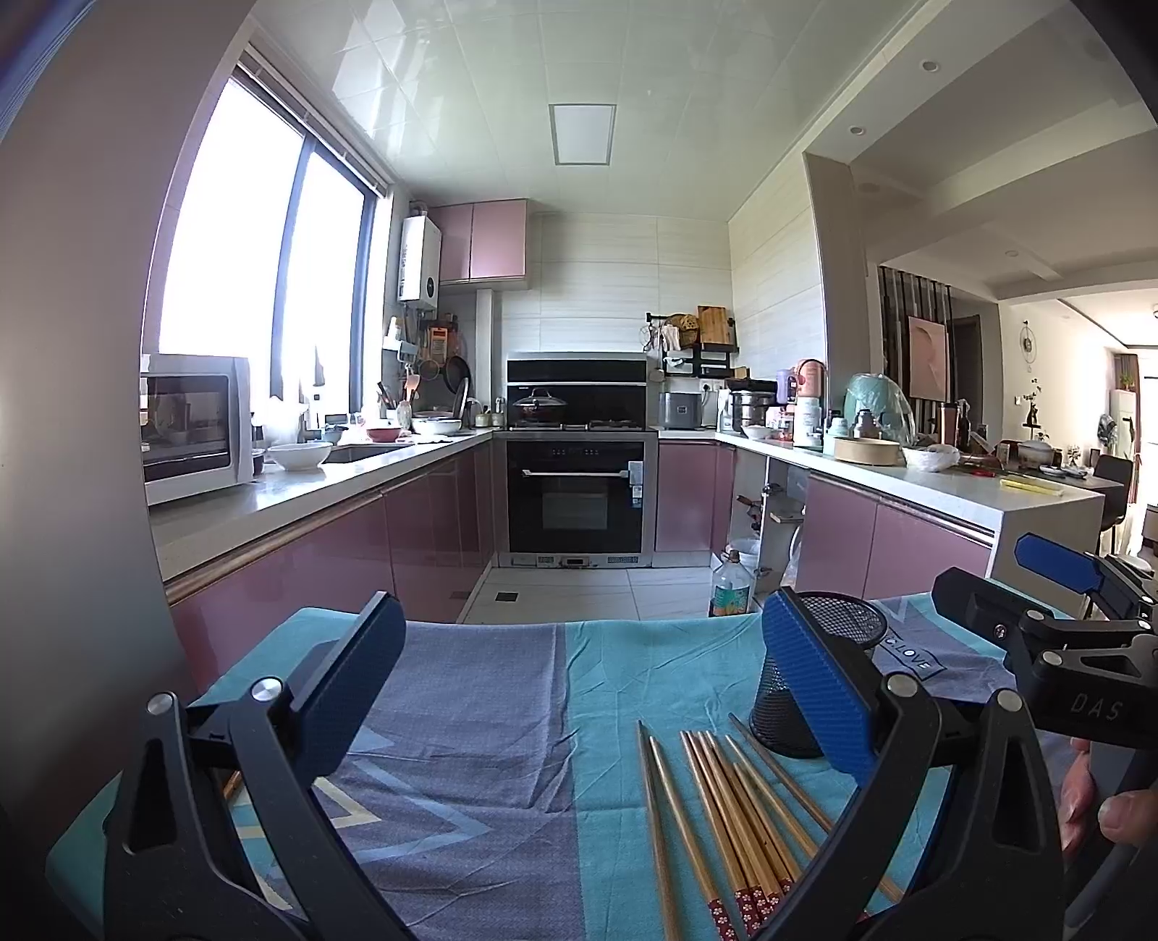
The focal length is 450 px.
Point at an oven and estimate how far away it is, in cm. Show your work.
Location: (572, 494)
Endpoints: (575, 566), (576, 431)
Size in pixels = √((576 - 575)² + (566 - 431)²) = 135 px
Real size ≈ 77.9 cm
Depth = focal length × real size / size in pixels = 450 × 77.9 / 135 = 259.7 cm
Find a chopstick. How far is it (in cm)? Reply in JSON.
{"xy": [649, 789], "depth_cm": 21.2}
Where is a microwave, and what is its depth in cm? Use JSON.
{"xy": [218, 452], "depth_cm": 60.2}
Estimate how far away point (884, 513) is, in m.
0.884
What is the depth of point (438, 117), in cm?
147.5
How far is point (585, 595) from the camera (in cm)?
218.4
